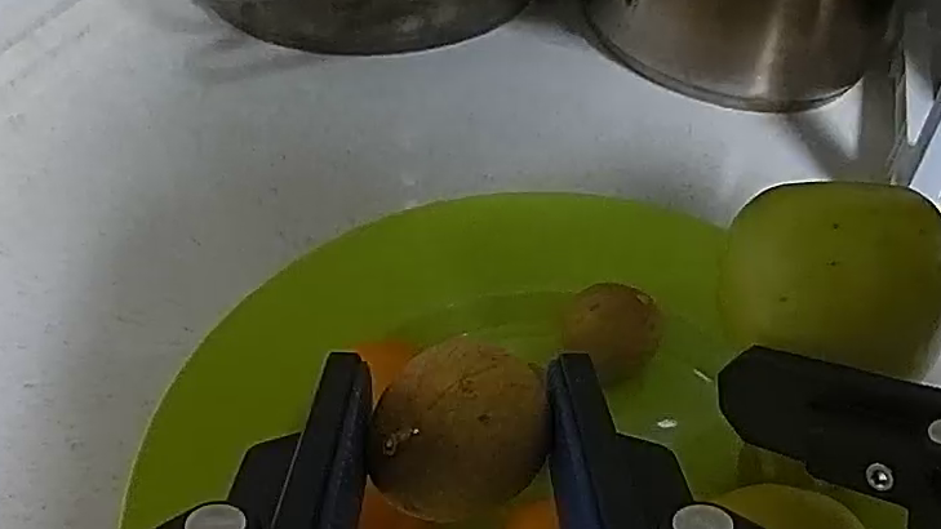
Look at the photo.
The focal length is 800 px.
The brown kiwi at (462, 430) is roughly 2.4 cm across.
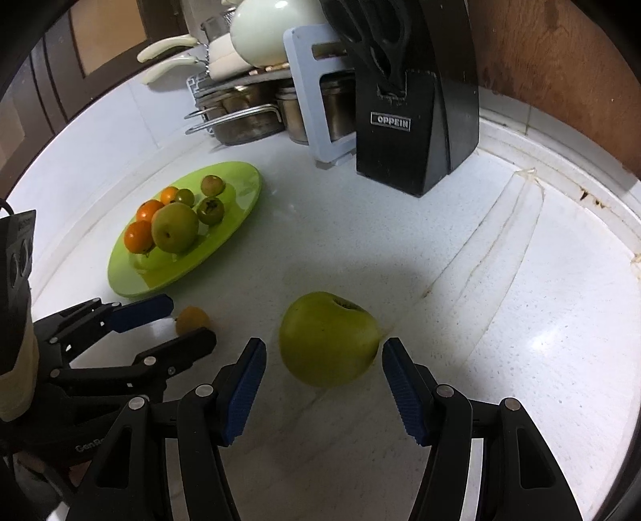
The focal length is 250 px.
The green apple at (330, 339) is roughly 4.6 cm across.
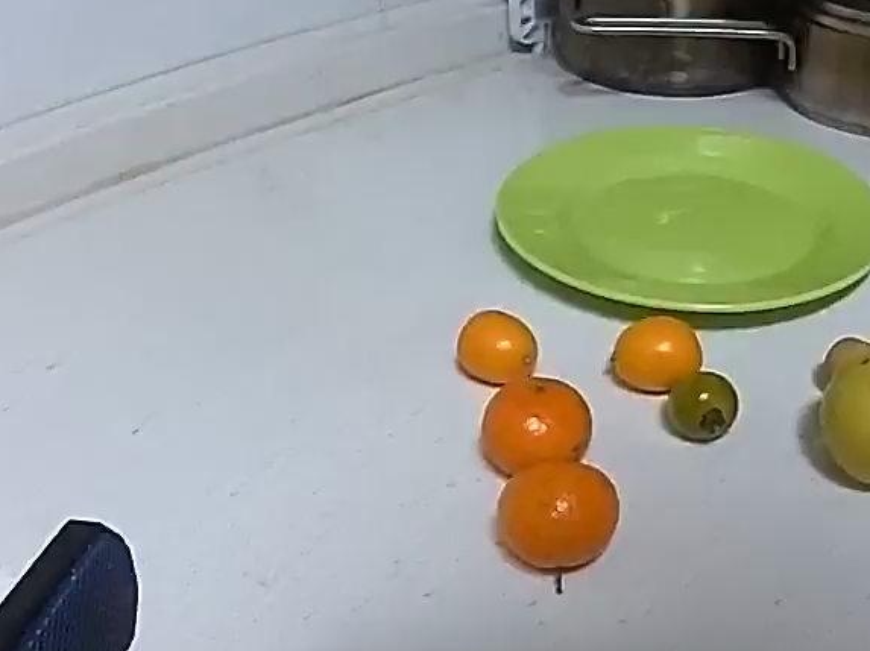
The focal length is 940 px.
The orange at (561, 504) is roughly 4.1 cm across.
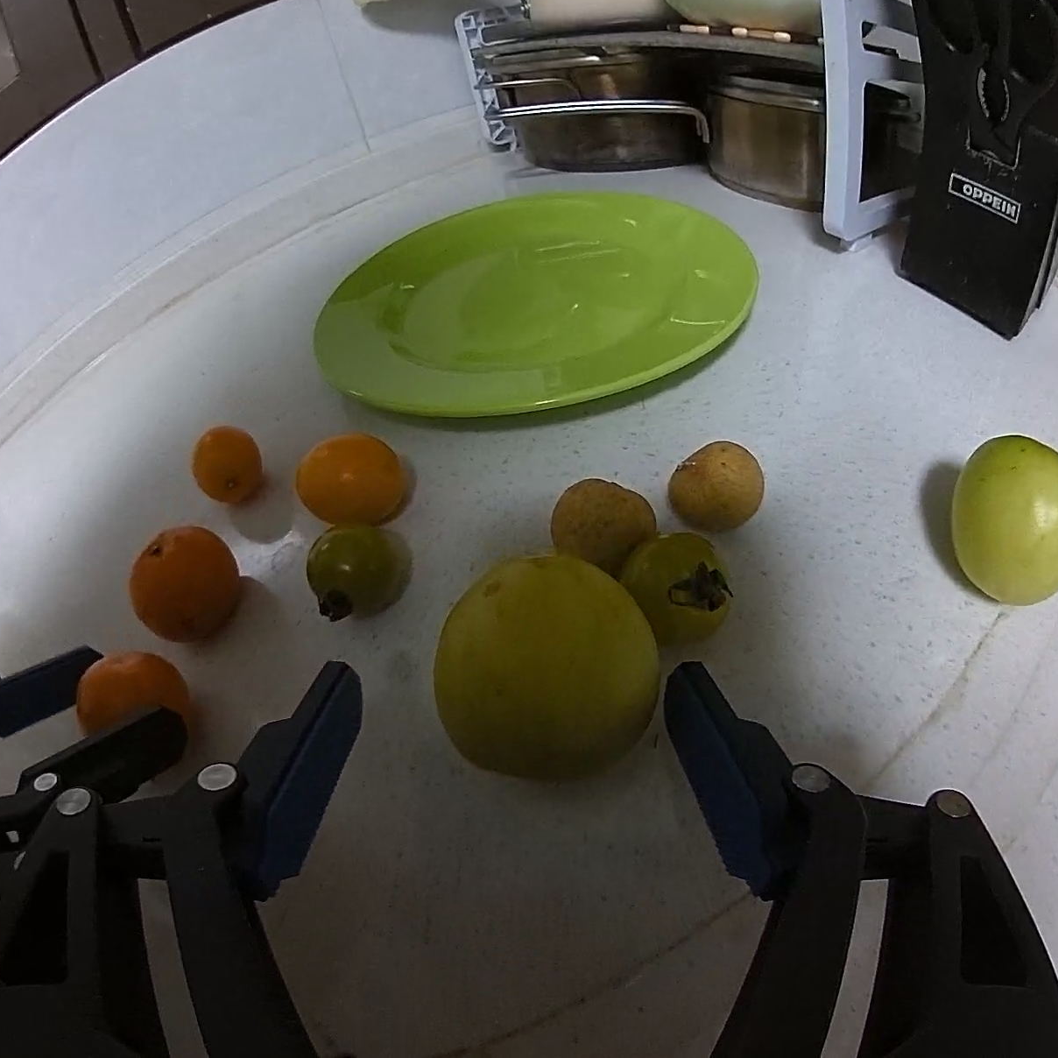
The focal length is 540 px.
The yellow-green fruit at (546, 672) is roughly 4.5 cm across.
